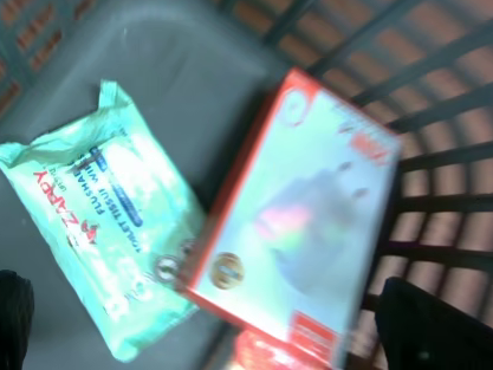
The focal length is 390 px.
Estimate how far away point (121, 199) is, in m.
0.203
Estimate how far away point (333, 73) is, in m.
0.237
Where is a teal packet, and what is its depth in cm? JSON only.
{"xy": [101, 187], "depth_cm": 20.1}
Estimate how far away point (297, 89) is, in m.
0.220
